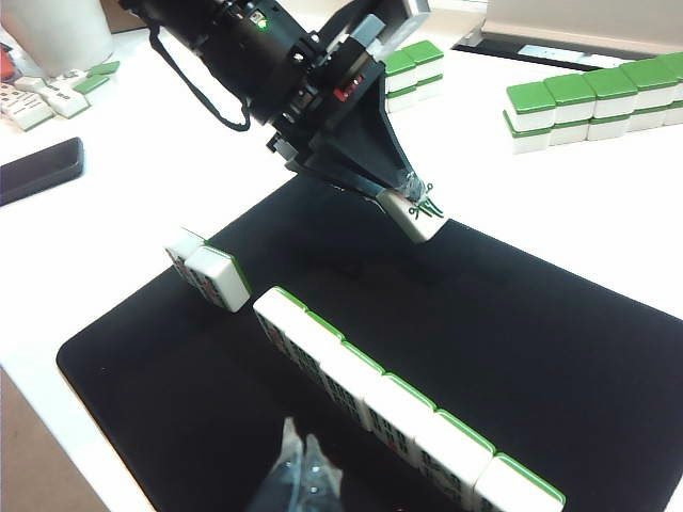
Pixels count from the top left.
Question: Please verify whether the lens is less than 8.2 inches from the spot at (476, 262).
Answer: No.

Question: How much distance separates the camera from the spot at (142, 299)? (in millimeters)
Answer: 392 millimeters.

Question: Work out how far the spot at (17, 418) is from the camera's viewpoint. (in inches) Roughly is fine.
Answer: 48 inches.

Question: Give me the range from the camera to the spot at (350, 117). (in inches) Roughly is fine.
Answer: 11 inches.

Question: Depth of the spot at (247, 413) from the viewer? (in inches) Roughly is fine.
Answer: 12 inches.

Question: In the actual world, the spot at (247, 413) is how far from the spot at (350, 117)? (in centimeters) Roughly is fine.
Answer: 19 centimeters.

